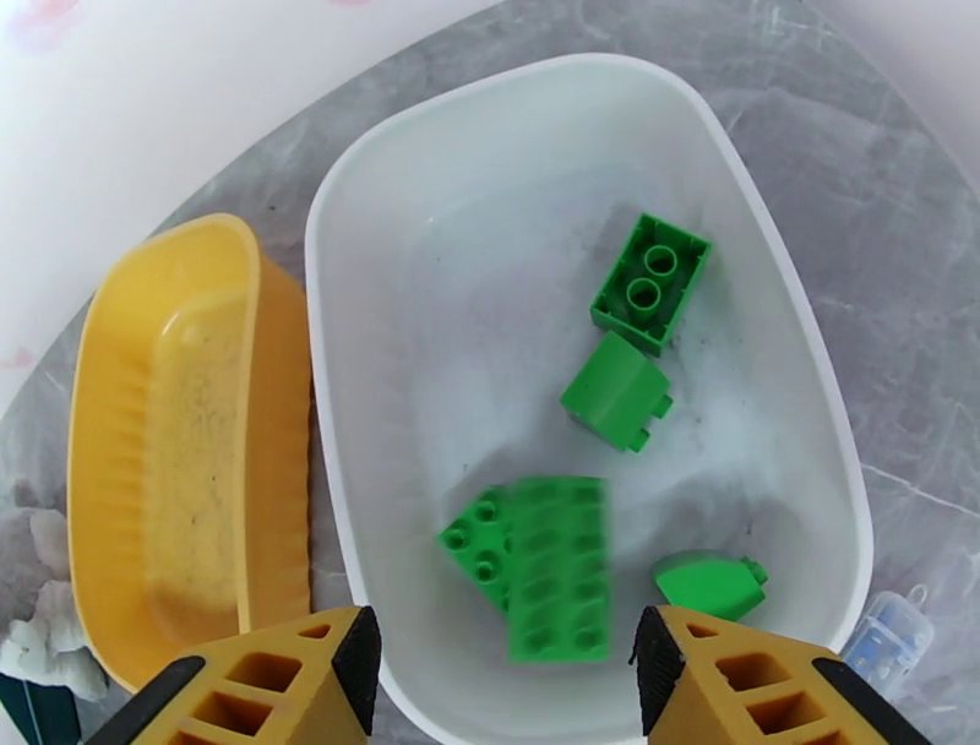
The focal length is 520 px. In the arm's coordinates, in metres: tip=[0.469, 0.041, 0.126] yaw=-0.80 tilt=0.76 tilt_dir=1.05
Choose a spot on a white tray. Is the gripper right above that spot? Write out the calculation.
White tray: pixel (490, 306)
Spot straight below the gripper: (571, 576)
Offset right in the image ≈ -0.036 m
Offset up in the image ≈ 0.110 m
Image right, in the arm's axes = (cos(yaw), sin(yaw)) = (cos(-0.80), sin(-0.80)) = (0.697, -0.717)
Image up, in the arm's axes = (-sin(yaw), cos(yaw)) = (0.717, 0.697)
Move = offset right × image right + offset up × image up = -0.036 × (0.697, -0.717) + 0.110 × (0.717, 0.697) = (0.054, 0.102) m
Goal = tip + move = (0.469, 0.041) + (0.054, 0.102) = (0.523, 0.143) m
Distance to move = √(0.054² + 0.102²) = 0.115 m
Lined up (within 0.02 m)? 0.115 ≥ 0.02, so no
